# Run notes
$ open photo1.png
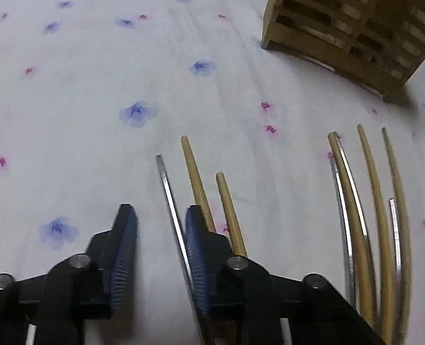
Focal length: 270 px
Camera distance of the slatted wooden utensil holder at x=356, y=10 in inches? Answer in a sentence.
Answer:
The camera is separated from the slatted wooden utensil holder at x=356, y=10 by 5.8 inches.
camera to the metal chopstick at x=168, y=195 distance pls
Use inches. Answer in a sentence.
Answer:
The distance between the lens and the metal chopstick at x=168, y=195 is 5.1 inches.
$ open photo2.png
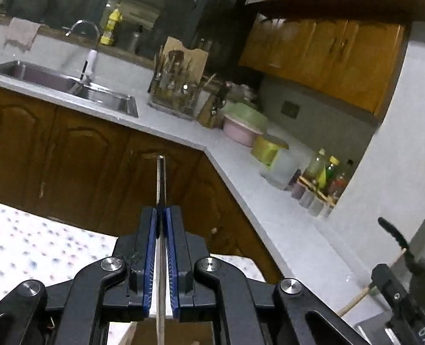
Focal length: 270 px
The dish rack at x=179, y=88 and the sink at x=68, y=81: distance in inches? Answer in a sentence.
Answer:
Taking depth into account, the dish rack at x=179, y=88 and the sink at x=68, y=81 are 25.3 inches apart.
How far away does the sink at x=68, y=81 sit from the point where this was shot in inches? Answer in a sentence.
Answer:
The range from the camera to the sink at x=68, y=81 is 49.4 inches.
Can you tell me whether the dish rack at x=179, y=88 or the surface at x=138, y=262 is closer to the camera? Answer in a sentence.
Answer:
Weighing the dish rack at x=179, y=88 against the surface at x=138, y=262 for camera distance, the nearer is the surface at x=138, y=262.
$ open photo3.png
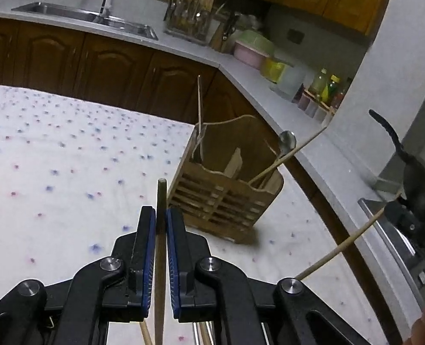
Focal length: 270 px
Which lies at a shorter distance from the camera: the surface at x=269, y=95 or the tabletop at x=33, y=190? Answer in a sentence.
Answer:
Measured from the camera, the closer of the surface at x=269, y=95 and the tabletop at x=33, y=190 is the tabletop at x=33, y=190.
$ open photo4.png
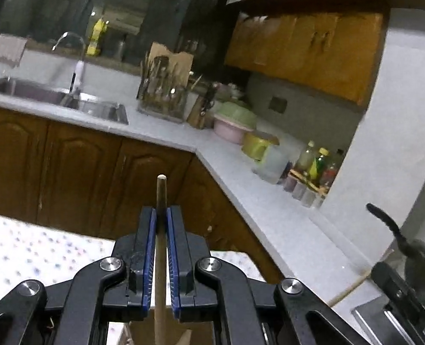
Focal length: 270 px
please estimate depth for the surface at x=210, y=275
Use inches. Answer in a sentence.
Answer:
The surface at x=210, y=275 lies at roughly 3.1 inches from the camera.
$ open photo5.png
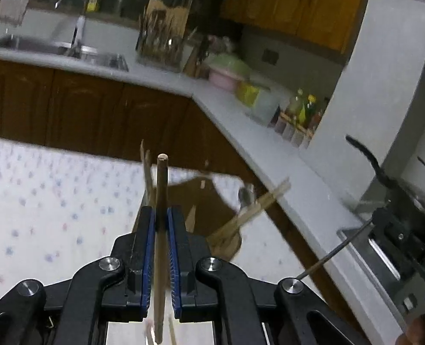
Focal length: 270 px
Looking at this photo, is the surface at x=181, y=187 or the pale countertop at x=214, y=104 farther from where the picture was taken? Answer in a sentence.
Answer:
Comparing how far the surface at x=181, y=187 and the pale countertop at x=214, y=104 are from the camera, the farther is the pale countertop at x=214, y=104.
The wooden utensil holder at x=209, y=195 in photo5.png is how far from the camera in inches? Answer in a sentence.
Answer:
The estimated depth of the wooden utensil holder at x=209, y=195 in photo5.png from the camera is 15.0 inches.
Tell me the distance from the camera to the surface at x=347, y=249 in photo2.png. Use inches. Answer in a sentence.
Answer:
The surface at x=347, y=249 in photo2.png is at a depth of 31.8 inches.
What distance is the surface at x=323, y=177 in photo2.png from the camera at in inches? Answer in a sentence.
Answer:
From where the picture was taken, the surface at x=323, y=177 in photo2.png is about 45.8 inches away.
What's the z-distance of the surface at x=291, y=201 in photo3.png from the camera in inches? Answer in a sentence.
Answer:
The distance from the camera to the surface at x=291, y=201 in photo3.png is 24.1 inches.
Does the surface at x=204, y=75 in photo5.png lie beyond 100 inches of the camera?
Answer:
No
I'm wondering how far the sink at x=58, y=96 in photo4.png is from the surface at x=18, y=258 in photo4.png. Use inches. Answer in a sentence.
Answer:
The vector from the surface at x=18, y=258 in photo4.png to the sink at x=58, y=96 in photo4.png has a length of 47.2 inches.
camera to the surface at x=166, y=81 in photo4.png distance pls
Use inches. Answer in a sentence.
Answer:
From where the picture was taken, the surface at x=166, y=81 in photo4.png is about 56.8 inches away.
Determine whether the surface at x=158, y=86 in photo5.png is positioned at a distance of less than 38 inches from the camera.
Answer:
No
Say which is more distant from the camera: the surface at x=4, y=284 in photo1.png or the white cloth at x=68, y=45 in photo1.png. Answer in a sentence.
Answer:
Given the surface at x=4, y=284 in photo1.png and the white cloth at x=68, y=45 in photo1.png, the farther one from the lens is the white cloth at x=68, y=45 in photo1.png.
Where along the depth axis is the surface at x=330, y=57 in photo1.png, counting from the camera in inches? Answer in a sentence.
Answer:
The distance from the camera to the surface at x=330, y=57 in photo1.png comes out to 7.5 inches.
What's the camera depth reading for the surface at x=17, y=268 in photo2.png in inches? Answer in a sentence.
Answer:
The estimated depth of the surface at x=17, y=268 in photo2.png from the camera is 12.5 inches.
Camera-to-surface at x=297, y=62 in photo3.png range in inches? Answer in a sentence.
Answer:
The depth of the surface at x=297, y=62 in photo3.png is 61.6 inches.
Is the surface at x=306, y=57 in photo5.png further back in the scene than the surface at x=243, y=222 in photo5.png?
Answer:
Yes
